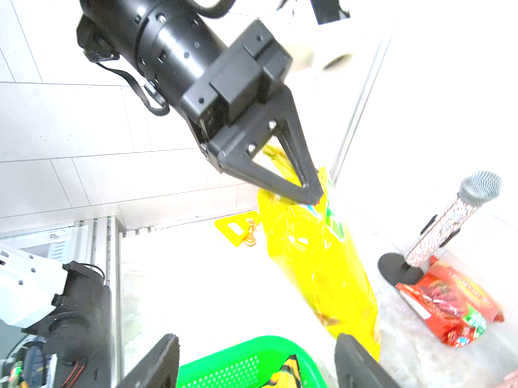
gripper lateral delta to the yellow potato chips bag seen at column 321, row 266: 5.0 cm to the right
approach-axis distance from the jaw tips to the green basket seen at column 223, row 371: 12.7 cm
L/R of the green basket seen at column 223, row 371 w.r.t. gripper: left
